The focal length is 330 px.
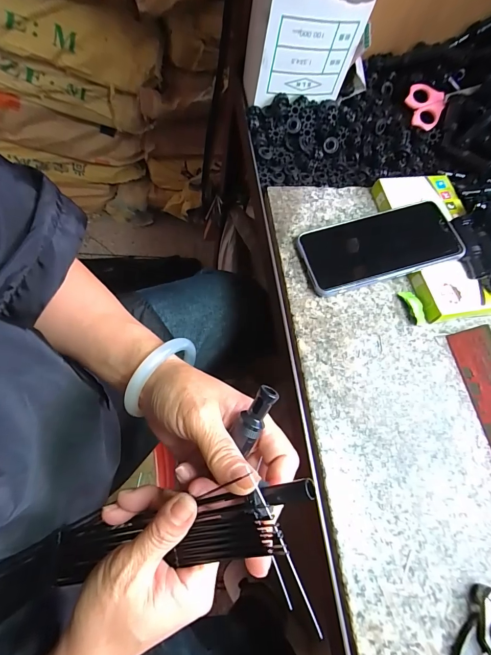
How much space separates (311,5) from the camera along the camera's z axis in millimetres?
342

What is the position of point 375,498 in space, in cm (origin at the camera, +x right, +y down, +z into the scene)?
(10.3, 13.6, 26.7)

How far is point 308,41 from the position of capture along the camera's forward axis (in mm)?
376

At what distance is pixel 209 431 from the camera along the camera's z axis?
0.196 meters

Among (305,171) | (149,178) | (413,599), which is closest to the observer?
(413,599)

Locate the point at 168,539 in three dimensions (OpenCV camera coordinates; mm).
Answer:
(-44, 122, 192)

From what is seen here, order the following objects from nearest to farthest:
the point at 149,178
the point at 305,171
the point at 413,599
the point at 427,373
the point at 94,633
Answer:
the point at 94,633
the point at 413,599
the point at 427,373
the point at 305,171
the point at 149,178

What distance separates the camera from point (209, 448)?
0.193 m

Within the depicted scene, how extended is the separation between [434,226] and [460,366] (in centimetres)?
14.7

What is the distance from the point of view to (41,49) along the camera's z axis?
30.50 inches

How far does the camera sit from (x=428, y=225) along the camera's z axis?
0.350m

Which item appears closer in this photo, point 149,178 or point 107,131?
point 107,131

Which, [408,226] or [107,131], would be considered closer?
[408,226]

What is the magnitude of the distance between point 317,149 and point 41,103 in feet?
2.962

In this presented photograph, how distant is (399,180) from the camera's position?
1.298 feet

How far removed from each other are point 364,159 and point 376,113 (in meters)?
0.077

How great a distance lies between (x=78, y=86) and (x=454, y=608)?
1.200 m

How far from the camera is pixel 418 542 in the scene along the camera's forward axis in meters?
0.258

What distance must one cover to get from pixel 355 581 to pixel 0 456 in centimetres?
24.9

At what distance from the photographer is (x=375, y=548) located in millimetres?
252

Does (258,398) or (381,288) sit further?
(381,288)

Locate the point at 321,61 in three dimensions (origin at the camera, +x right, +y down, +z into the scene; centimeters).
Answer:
(9.2, -32.2, 40.0)

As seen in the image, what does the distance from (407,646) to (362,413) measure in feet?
0.513
